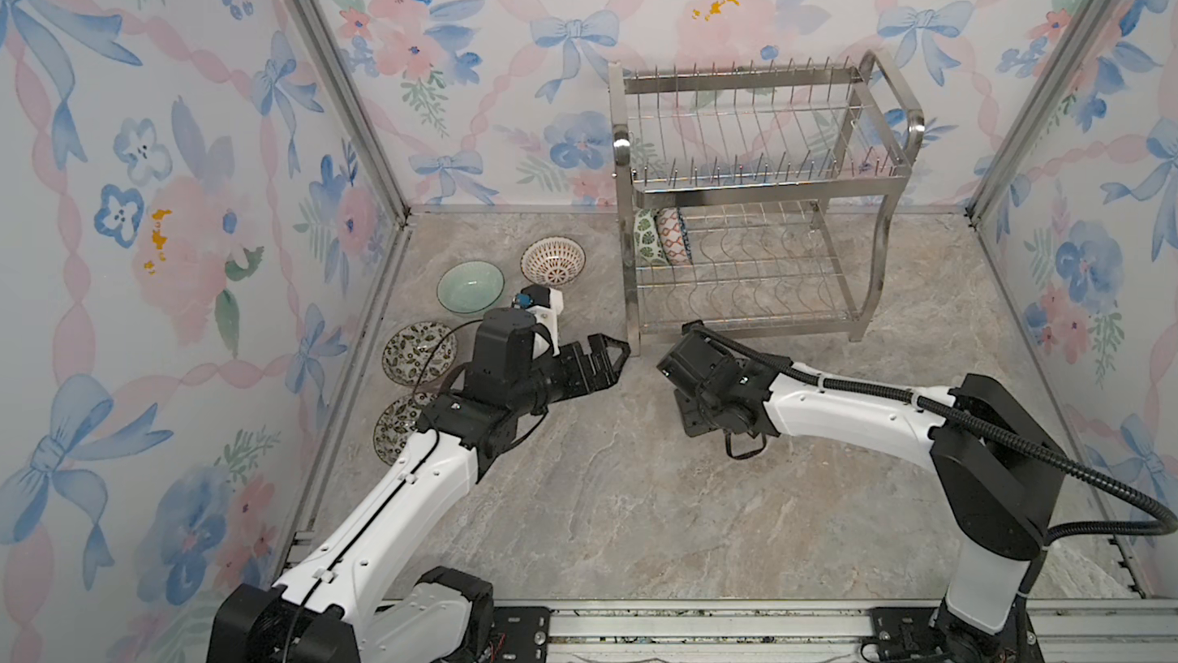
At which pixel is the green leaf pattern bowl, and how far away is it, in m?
(648, 249), 1.034 m
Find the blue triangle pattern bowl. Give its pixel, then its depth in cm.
(668, 221), 103.7 cm
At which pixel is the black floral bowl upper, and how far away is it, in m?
(417, 353), 1.002 m
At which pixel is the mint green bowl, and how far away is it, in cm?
(470, 287), 107.4 cm
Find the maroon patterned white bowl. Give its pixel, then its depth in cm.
(554, 260), 112.8 cm
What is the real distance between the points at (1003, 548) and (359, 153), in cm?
112.0
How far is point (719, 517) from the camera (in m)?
0.856
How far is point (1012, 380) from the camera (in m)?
0.991
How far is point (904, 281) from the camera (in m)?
1.123
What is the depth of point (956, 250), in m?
1.176
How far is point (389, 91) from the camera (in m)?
1.047
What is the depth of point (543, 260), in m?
1.118
